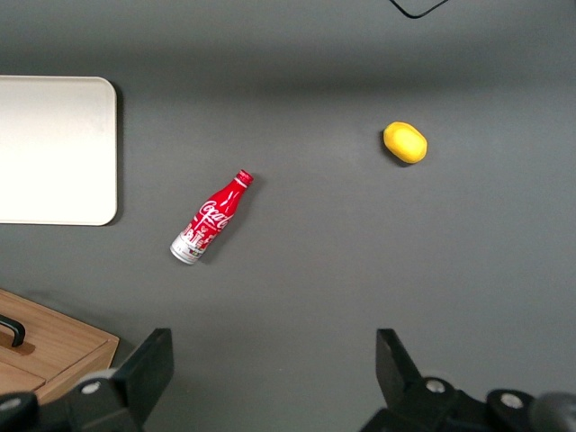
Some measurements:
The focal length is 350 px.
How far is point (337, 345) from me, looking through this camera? 66.5 centimeters.
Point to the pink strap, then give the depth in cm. No pink strap visible.
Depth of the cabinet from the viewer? 57.4 centimeters.
